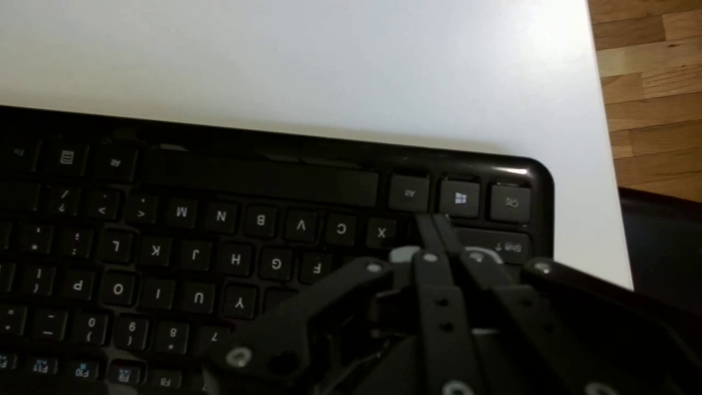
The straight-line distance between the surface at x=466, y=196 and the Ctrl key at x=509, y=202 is 2 centimeters.
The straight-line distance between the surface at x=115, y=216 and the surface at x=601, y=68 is 103 centimeters.
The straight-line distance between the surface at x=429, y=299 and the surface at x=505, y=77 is 15 centimeters.
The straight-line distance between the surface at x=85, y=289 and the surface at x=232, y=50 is 14 centimeters.
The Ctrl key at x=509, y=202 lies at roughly 19 centimeters from the camera.
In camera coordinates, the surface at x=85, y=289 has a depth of 19 centimeters.
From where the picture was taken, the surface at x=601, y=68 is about 91 centimeters away.
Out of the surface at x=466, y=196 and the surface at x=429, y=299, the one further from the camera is the surface at x=466, y=196.
